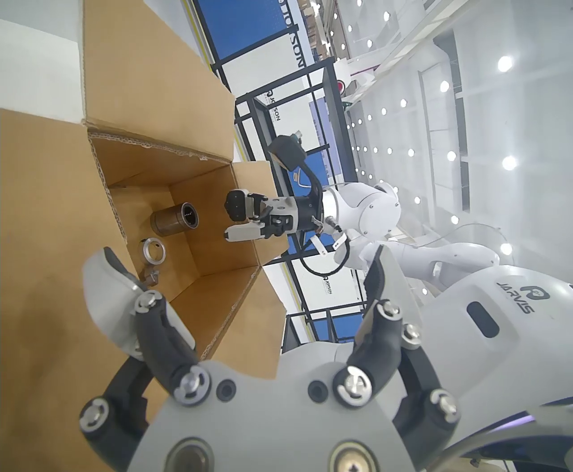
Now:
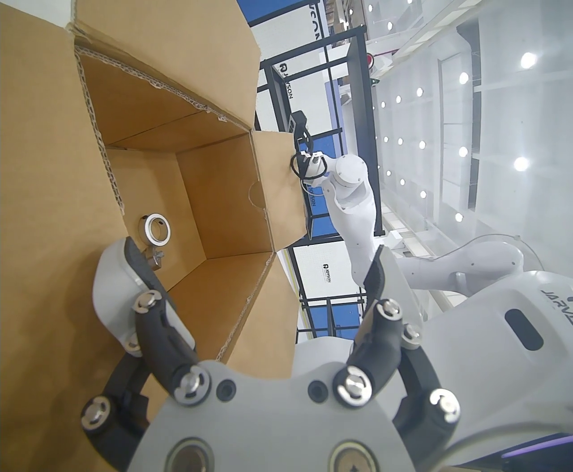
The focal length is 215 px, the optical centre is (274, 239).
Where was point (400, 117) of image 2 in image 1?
[387, 128]
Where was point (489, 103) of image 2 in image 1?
[471, 108]
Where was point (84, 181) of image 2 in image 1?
[100, 223]
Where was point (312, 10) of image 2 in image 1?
[293, 38]
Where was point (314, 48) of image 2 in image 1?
[290, 79]
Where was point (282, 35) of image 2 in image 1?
[267, 62]
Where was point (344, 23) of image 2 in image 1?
[326, 44]
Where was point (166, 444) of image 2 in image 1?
on the gripper
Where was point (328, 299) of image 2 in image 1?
[328, 310]
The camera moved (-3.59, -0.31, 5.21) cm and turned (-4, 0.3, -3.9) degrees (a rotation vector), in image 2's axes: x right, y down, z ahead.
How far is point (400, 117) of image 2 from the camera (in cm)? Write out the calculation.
Same point in image 1: (387, 128)
Lens distortion: small
With the camera's turn undone = (387, 128) rotated by (4, -0.3, 3.9) degrees = (398, 117)
Shift in x = 398 - 400 = -2 px, too small to triangulate
Depth by eye ≈ 501.4 cm
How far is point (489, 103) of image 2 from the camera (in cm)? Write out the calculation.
Same point in image 1: (471, 108)
Lens distortion: too large to triangulate
Depth by eye ≈ 313.5 cm
